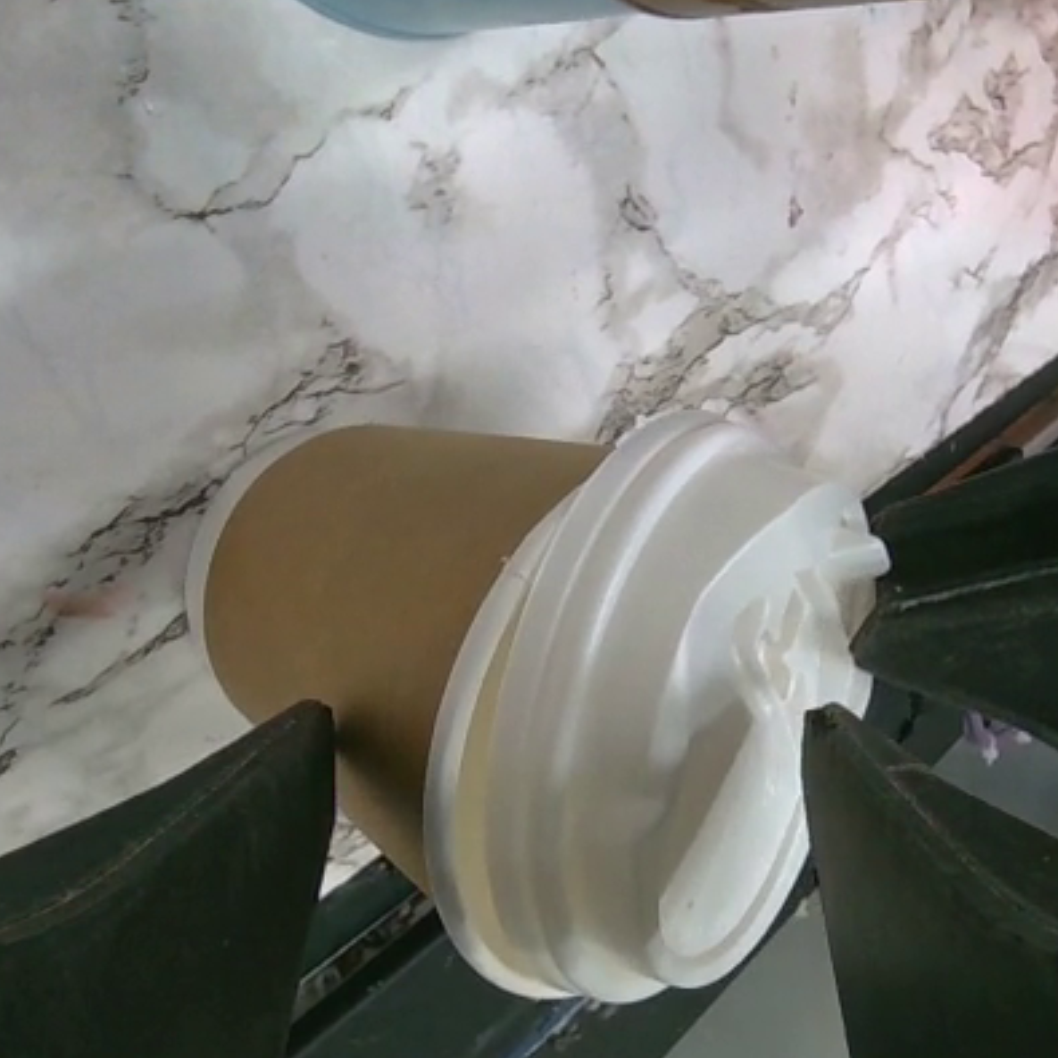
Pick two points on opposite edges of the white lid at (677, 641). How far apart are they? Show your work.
Actual size ≈ 8.7 cm
Edge pixels: (538, 995), (757, 439)
Size in pixels = sqrt((757 - 538)^2 + (995 - 439)^2) = 598 px
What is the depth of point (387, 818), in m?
0.15
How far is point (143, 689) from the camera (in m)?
0.20
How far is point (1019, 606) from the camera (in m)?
0.15
